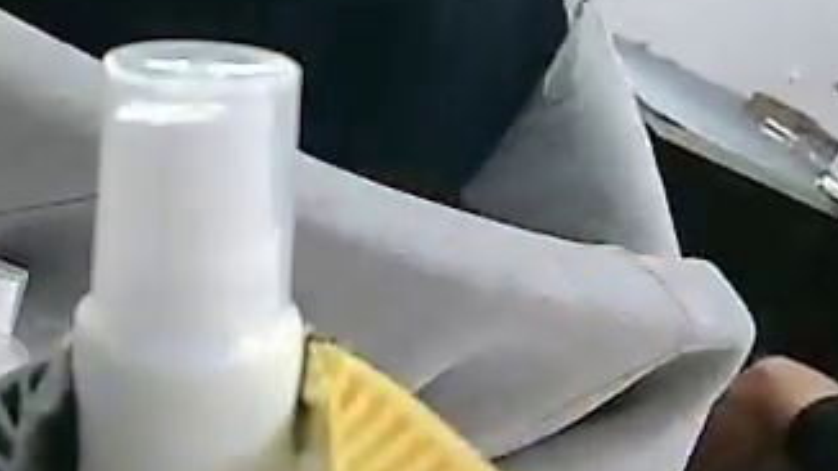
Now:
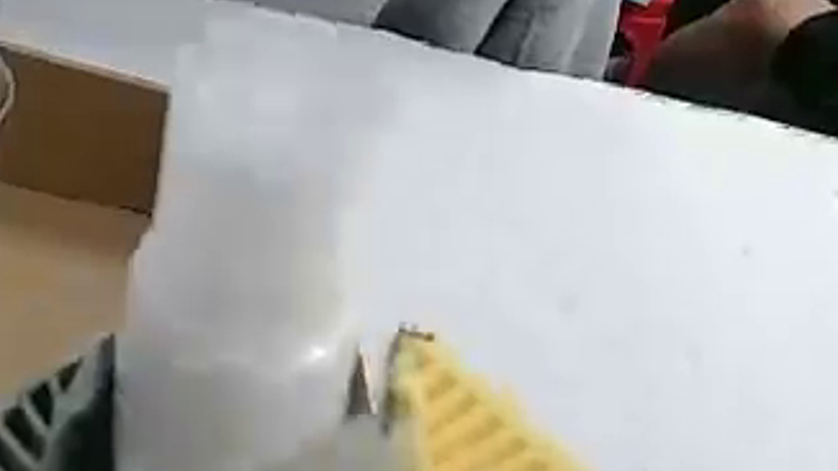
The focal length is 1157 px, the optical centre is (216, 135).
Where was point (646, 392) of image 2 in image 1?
out of view
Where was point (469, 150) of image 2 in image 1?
out of view
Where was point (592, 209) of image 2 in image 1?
out of view
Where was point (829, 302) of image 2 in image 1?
out of view
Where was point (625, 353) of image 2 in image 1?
out of view
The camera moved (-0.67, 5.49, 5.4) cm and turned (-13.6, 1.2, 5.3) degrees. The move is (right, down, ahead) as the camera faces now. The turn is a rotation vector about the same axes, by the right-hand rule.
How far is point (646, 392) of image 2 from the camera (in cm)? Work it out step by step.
In image 1: out of view, so can't triangulate
Depth by eye ≈ 41.1 cm
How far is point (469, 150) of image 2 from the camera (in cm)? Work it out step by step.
In image 1: out of view, so can't triangulate
Depth by eye ≈ 49.5 cm
